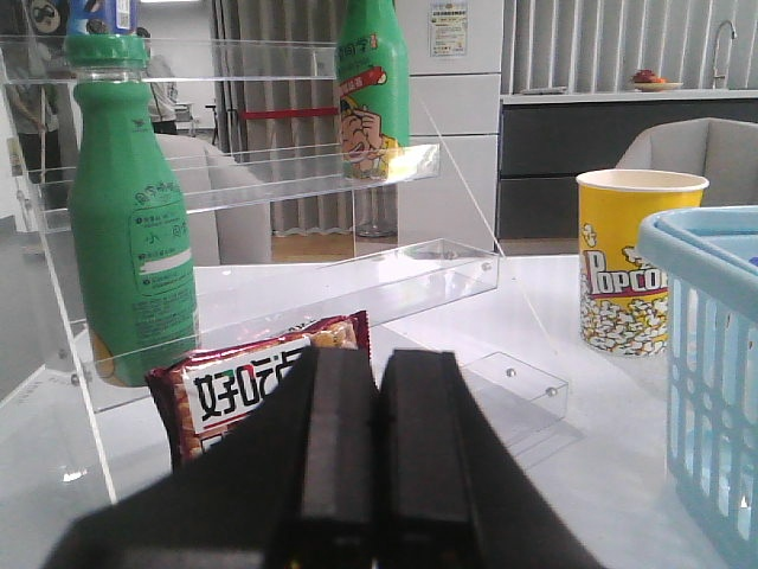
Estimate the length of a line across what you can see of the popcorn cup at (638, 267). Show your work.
Physical size ≈ 19.5 cm
Endpoints: (636, 355), (642, 170)
Size in the image = √((642 − 636)² + (355 − 170)²) = 185 px
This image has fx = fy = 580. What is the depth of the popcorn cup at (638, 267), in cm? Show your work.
Distance from the camera = focal length × physical size ÷ size in the image = 580 × 19.5 ÷ 185 = 61.1 cm
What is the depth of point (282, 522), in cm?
6.5
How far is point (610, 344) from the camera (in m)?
0.599
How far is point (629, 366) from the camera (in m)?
0.577
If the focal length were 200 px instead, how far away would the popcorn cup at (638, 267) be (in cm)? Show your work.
Distance from the camera = focal length × physical size ÷ size in the image = 200 × 19.5 ÷ 185 = 21.1 cm
